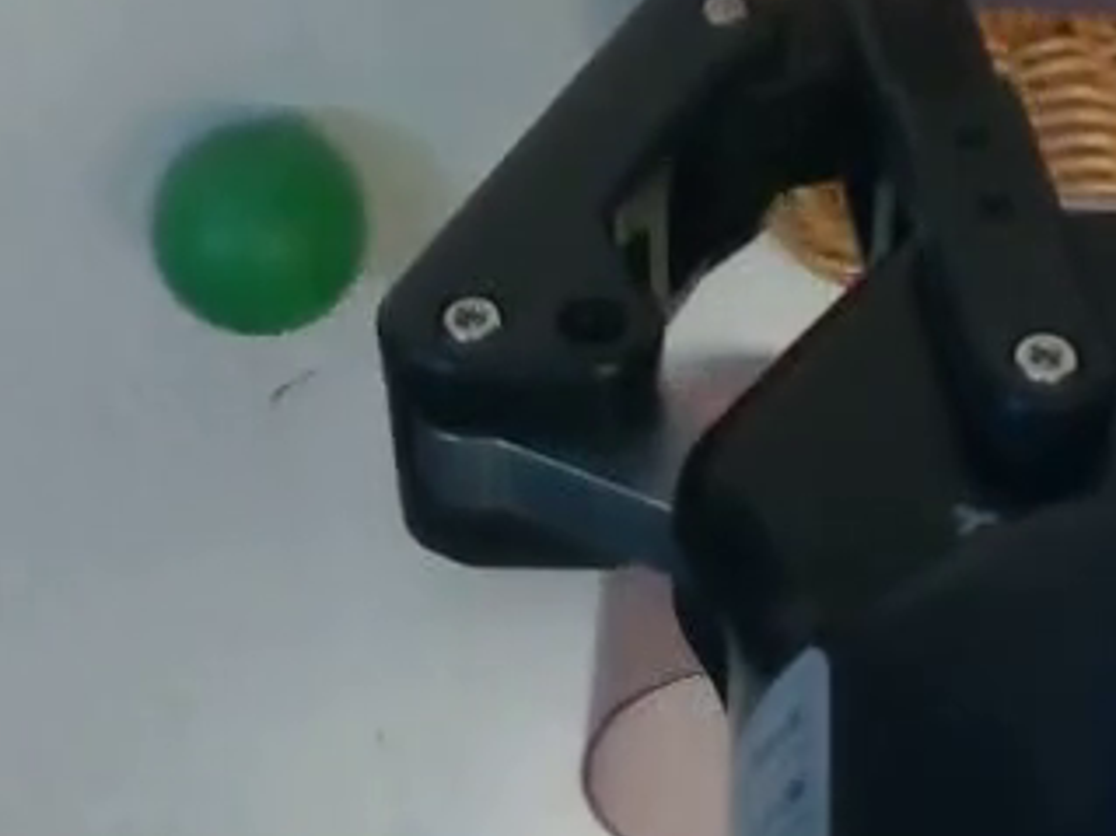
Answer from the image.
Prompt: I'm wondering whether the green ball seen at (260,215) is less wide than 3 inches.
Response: Yes.

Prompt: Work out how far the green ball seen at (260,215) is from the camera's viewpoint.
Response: 42.3 centimetres.

